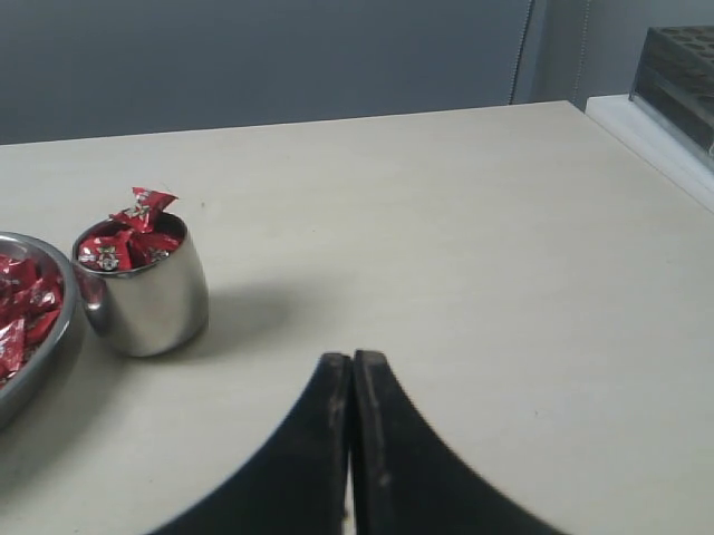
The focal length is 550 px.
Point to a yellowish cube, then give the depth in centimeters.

This image doesn't seem to have a yellowish cube in it.

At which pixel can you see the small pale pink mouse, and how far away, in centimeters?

I don't see the small pale pink mouse anywhere in the frame.

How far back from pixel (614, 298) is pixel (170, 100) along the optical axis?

56.5 centimetres.

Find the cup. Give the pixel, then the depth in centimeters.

(152, 300), 32.0 centimetres

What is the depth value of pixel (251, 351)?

36.2 centimetres.

